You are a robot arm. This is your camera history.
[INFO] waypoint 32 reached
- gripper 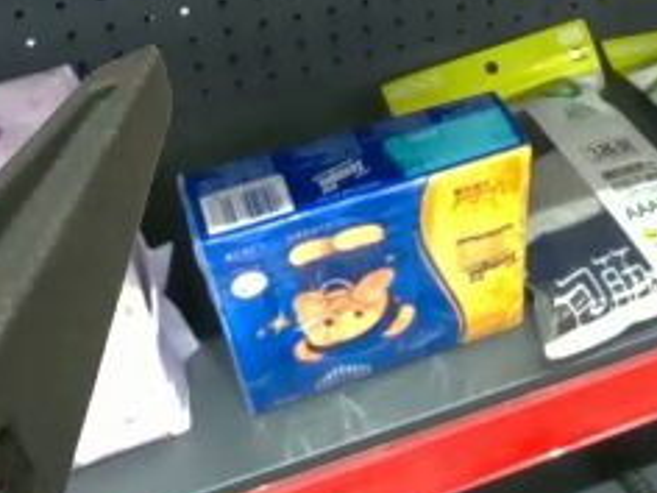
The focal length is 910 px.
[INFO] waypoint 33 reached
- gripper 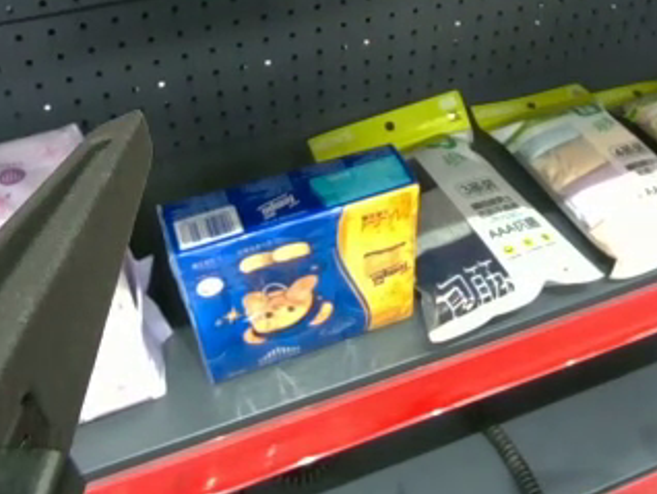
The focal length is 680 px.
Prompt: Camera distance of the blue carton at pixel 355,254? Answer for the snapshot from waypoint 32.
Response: Maybe 17.0in.

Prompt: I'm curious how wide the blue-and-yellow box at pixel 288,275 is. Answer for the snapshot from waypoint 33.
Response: I'd put it at 6.2in.

